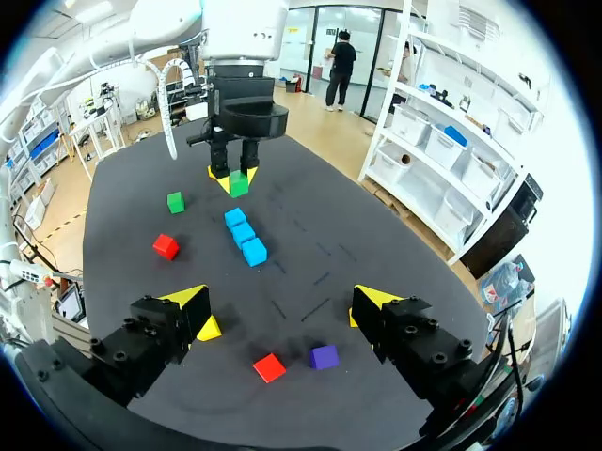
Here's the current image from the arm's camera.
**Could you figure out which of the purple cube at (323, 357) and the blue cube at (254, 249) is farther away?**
the blue cube

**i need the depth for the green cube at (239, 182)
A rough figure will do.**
0.31 metres

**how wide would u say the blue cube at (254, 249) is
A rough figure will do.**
0.04 metres

